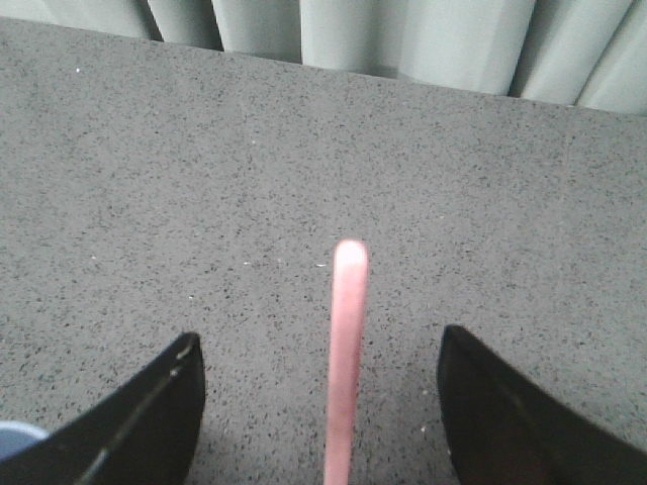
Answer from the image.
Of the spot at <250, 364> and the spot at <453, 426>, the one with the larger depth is the spot at <250, 364>.
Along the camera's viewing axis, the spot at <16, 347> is 32.3 cm out.
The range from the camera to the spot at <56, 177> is 40.0 cm.
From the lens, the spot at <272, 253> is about 35.2 cm away.
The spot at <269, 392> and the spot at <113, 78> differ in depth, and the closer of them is the spot at <269, 392>.
